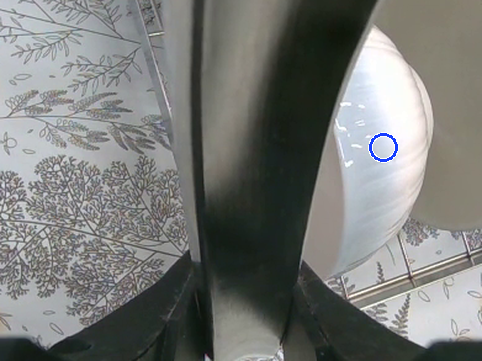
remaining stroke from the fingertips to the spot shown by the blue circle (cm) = 2.9
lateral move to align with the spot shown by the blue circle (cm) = right: 4.4
